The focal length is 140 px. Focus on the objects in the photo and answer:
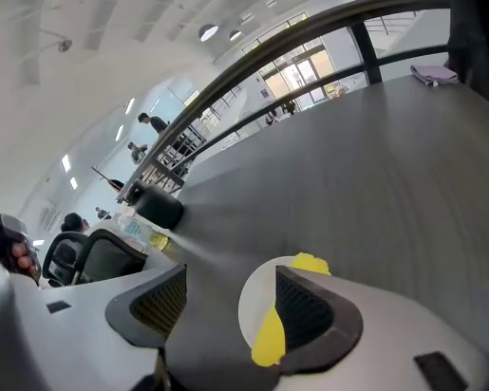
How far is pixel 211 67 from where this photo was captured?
4.035 meters

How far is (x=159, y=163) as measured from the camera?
39.40 inches

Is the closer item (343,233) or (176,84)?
(343,233)

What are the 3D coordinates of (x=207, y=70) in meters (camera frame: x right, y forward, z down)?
(-1.172, 4.014, -4.366)

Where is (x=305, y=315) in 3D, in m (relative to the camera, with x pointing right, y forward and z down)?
(0.032, 0.057, 0.059)

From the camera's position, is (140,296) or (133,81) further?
(133,81)

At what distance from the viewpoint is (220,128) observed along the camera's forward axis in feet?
13.785

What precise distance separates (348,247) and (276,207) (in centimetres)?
15.3

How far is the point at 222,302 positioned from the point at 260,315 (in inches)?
3.51

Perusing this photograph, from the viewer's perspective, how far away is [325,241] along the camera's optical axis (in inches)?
7.99

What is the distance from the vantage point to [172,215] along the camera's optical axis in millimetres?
490

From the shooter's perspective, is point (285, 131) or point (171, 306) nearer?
point (171, 306)

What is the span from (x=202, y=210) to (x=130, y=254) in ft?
1.385

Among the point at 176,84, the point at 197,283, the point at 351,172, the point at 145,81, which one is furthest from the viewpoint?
the point at 176,84

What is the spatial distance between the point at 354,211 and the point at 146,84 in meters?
3.976

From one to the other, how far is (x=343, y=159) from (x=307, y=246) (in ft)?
0.622

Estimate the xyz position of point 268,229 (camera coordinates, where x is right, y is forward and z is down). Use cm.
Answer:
(4.7, 27.9, 6.6)

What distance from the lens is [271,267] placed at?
21.5 cm

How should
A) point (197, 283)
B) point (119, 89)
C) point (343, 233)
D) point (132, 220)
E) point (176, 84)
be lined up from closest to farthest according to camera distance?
point (343, 233) < point (197, 283) < point (132, 220) < point (119, 89) < point (176, 84)

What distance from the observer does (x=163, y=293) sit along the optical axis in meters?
0.059

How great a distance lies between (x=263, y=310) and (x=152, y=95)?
5.882 meters

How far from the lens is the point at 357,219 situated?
19.1cm

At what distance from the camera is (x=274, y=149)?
0.423m
